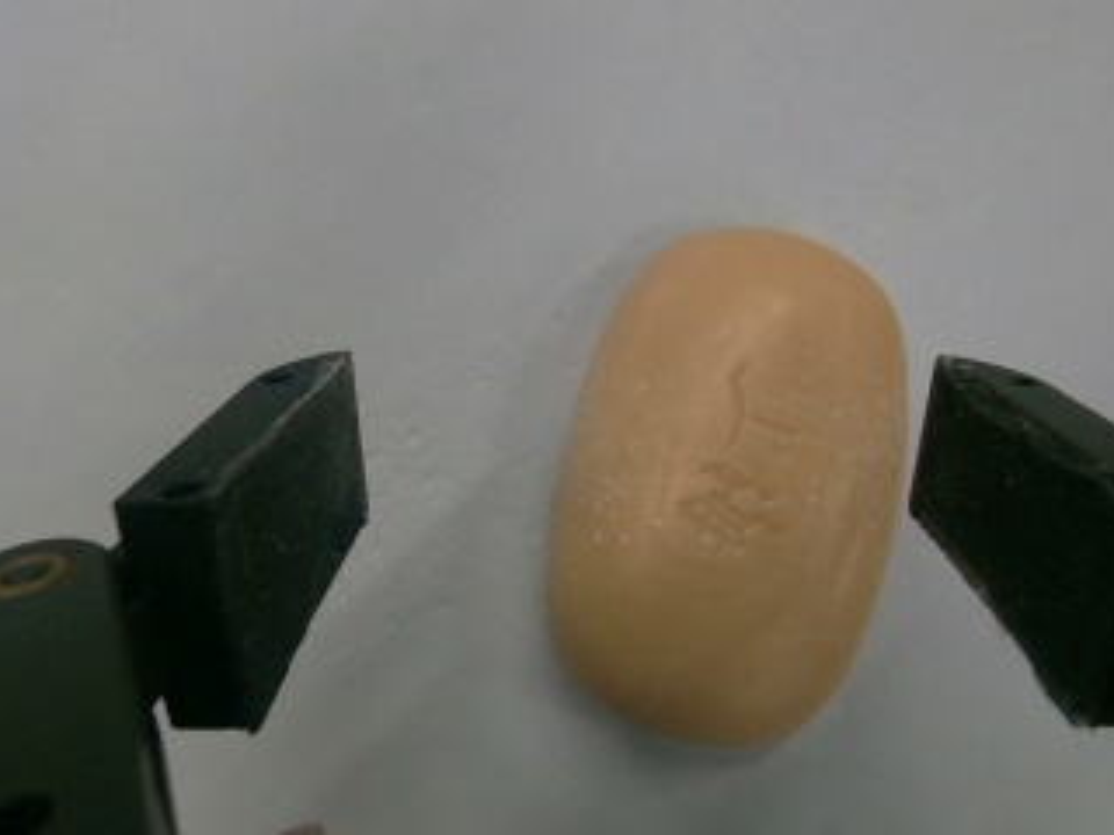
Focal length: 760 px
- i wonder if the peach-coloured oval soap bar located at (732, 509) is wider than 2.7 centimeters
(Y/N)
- Y.
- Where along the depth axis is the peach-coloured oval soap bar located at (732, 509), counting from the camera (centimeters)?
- 12.3 centimeters.
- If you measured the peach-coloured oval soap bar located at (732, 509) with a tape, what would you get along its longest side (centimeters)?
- 9.0 centimeters.
